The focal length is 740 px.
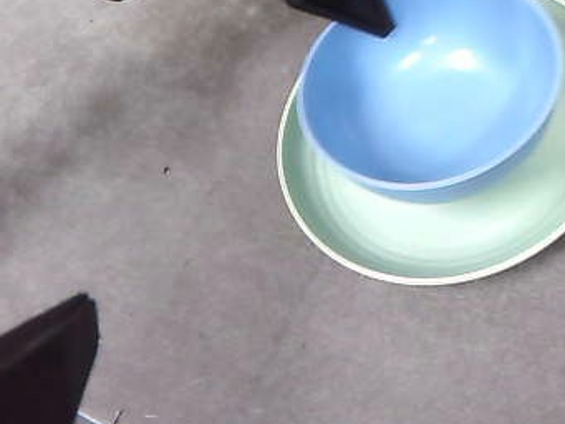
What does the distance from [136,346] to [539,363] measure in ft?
0.761

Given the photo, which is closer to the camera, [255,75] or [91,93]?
[255,75]

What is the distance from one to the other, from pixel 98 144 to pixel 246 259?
0.531 feet

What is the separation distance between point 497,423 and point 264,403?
0.124 m

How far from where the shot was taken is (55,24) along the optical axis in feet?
2.075

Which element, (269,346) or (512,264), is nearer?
(512,264)

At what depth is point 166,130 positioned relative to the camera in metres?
0.528

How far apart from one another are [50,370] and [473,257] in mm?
303

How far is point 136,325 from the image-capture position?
46.8cm

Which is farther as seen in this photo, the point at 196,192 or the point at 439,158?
the point at 196,192

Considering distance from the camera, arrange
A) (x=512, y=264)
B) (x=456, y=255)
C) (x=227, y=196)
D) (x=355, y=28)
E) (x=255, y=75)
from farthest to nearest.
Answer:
(x=255, y=75) > (x=227, y=196) > (x=355, y=28) > (x=456, y=255) > (x=512, y=264)

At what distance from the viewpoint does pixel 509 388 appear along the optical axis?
36.0 centimetres

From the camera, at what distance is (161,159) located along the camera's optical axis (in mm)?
518

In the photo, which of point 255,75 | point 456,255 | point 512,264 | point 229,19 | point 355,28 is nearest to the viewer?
point 512,264

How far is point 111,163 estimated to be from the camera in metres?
0.536

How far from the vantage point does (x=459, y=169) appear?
40.5 cm

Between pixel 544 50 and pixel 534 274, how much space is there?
116 mm

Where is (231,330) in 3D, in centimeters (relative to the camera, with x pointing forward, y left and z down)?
(44.0, 2.8, 6.7)

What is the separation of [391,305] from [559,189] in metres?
0.109

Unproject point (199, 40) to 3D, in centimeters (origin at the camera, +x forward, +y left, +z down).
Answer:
(55.3, 6.1, -12.7)

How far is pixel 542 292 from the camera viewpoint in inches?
14.65

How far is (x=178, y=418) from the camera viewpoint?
0.431 m

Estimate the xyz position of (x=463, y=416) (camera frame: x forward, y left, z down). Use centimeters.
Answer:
(36.5, -8.7, 9.9)
